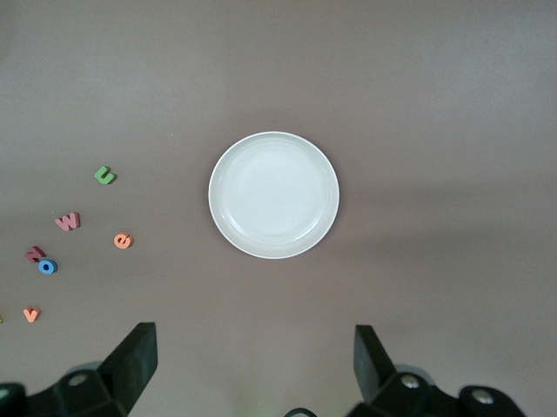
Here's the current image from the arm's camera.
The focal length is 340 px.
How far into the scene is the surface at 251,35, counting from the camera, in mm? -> approx. 480 millimetres
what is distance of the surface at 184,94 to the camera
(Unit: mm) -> approx. 501 millimetres
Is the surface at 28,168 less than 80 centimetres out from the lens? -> yes
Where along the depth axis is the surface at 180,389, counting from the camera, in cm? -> approx. 63 centimetres
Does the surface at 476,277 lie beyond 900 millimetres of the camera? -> no
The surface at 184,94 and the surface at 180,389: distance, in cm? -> approx. 53 centimetres
